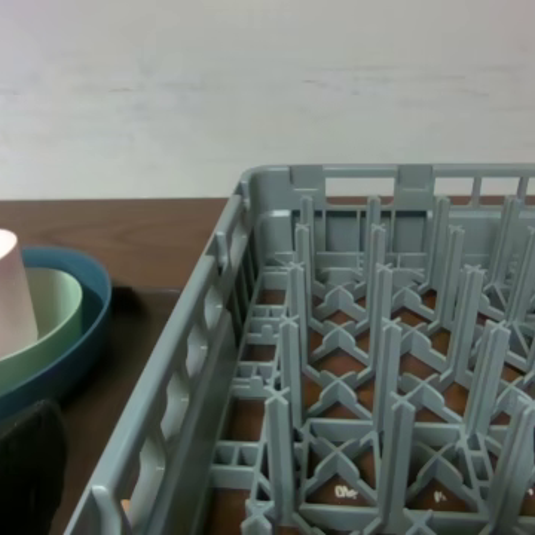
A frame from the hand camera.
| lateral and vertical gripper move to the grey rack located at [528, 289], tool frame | 0.170 metres to the right / 0.091 metres down |
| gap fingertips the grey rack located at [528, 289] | 0.311 metres |
